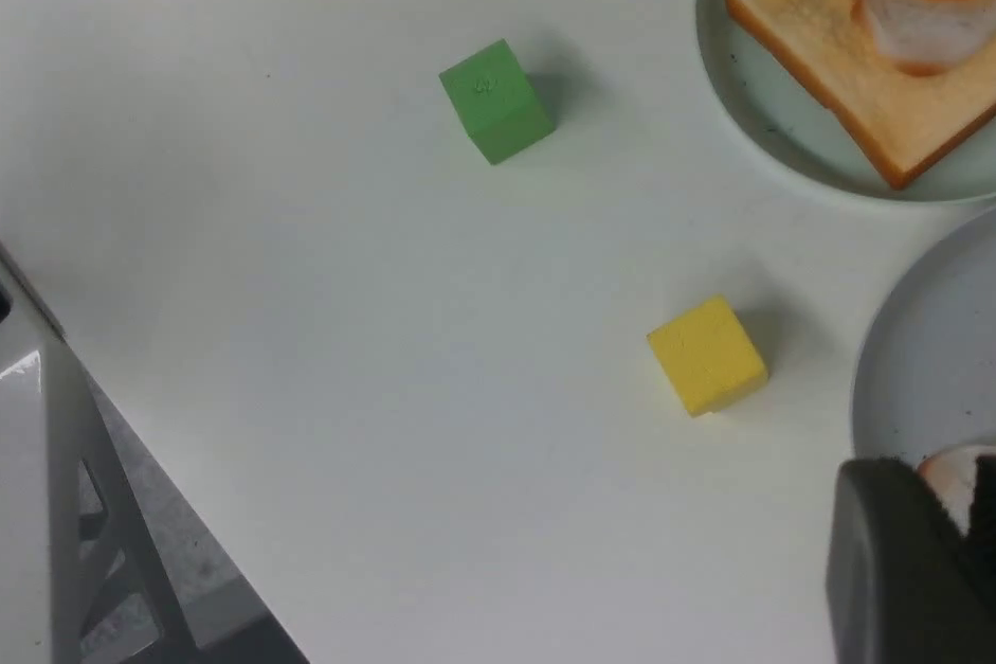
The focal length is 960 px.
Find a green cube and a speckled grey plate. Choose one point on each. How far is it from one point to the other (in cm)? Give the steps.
Green cube: pixel (489, 90), depth: about 42.6 cm
Speckled grey plate: pixel (951, 390), depth: about 37.7 cm
Difference across the image: about 22.4 cm
Depth difference = 42.6 - 37.7 = 4.9 cm
Distance = sqrt(difference across the image^2 + depth difference^2) = sqrt(22.4^2 + 4.9^2) = 22.9 cm
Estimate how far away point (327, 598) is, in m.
0.423
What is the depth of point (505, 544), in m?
0.408
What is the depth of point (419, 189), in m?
0.461
